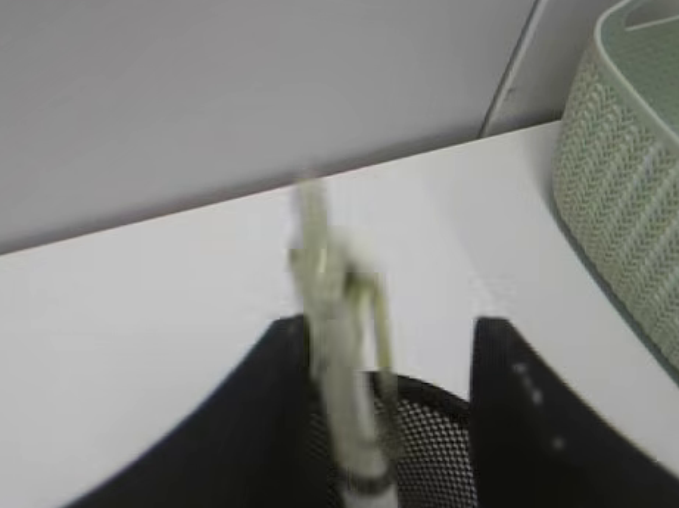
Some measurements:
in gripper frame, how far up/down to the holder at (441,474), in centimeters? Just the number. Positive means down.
5.0
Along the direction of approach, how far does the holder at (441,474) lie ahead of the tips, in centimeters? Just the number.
3.4
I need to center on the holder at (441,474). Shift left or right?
right
